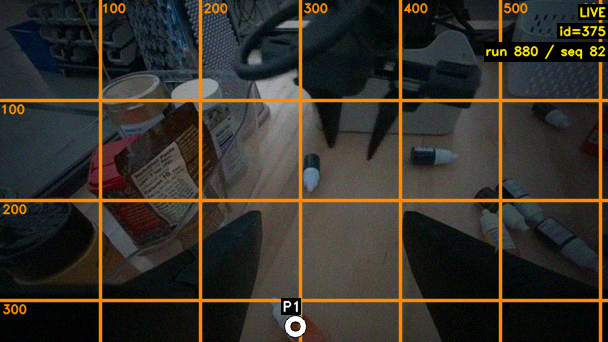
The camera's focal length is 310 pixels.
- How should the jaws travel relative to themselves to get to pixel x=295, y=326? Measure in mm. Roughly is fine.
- Estimate: 18 millimeters left, 116 millimeters down and 66 millimeters forward.
